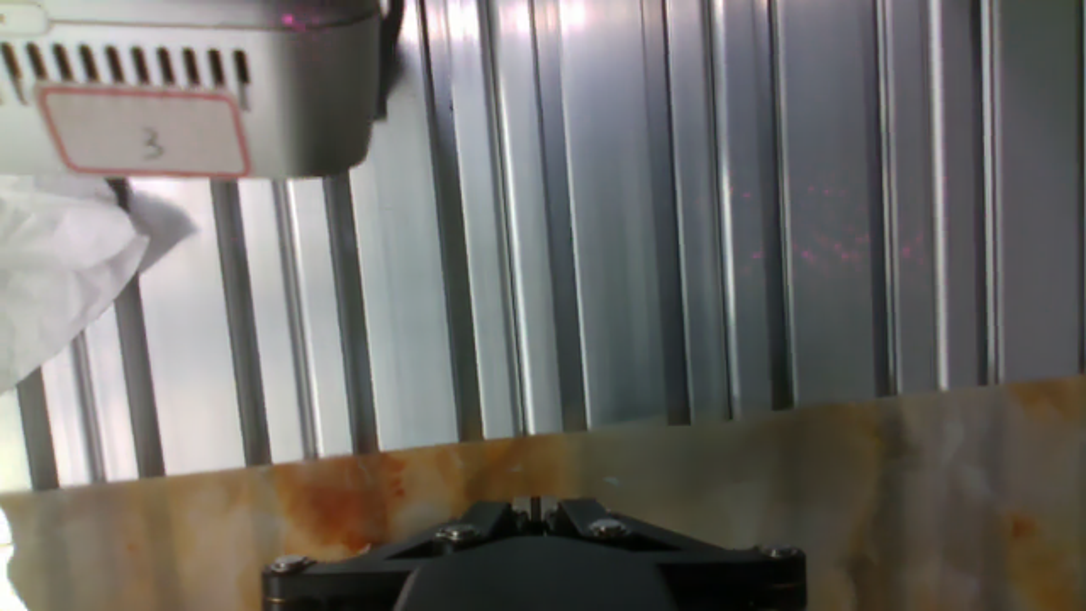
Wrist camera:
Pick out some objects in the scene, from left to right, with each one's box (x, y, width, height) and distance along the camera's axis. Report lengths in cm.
- white plastic bag: [0, 177, 148, 215]; 27.4 cm
- grey plastic device: [0, 0, 382, 178]; 9.5 cm

